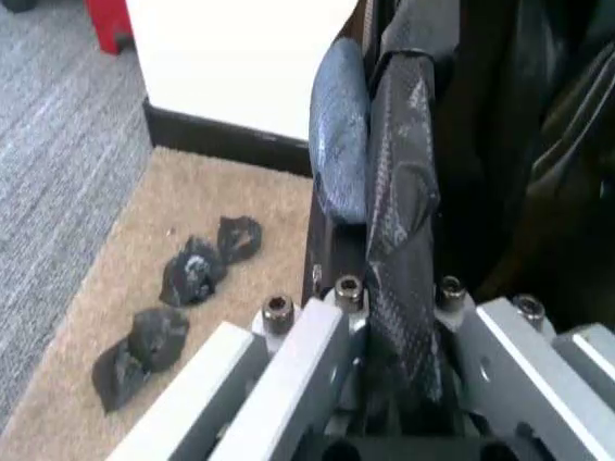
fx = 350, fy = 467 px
Work out how far the small dark scrap @ 240,235 is from the camera's viewpoint.
[A] 93.7 centimetres [B] 49.8 centimetres
Answer:
[B]
Does the small dark scrap @ 240,235 stretch wider than 3 centimetres?
[A] No [B] Yes
Answer:
[B]
